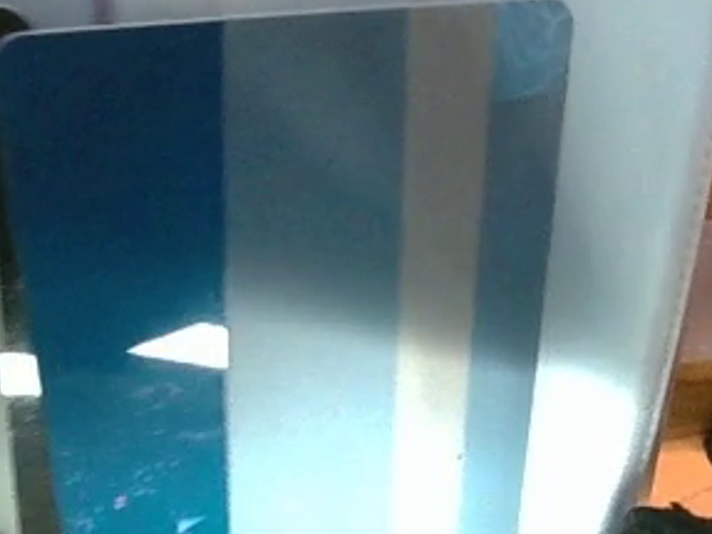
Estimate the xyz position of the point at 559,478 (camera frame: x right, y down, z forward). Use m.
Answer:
(0.025, 0.026, 0.121)

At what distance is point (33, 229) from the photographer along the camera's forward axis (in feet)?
0.274

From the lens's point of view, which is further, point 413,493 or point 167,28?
point 413,493

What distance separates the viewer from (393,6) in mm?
88

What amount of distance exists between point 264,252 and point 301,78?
0.055 feet

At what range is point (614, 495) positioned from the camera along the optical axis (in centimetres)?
12.6

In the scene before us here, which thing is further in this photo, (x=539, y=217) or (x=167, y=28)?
(x=539, y=217)

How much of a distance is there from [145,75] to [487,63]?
0.108ft

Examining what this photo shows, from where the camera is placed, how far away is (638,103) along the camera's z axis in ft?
0.336

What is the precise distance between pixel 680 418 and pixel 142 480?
88 millimetres

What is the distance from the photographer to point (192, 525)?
0.338 ft

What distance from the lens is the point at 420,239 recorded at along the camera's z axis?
99 mm

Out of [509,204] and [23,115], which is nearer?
[23,115]

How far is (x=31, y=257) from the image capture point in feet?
0.277

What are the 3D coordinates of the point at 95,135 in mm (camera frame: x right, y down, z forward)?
(-22, -11, 82)

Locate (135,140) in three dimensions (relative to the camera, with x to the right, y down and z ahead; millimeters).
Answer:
(-19, -11, 84)

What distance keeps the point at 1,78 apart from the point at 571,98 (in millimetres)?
55

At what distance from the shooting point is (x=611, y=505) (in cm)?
12.7

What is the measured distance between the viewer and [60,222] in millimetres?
84

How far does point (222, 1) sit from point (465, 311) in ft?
0.138
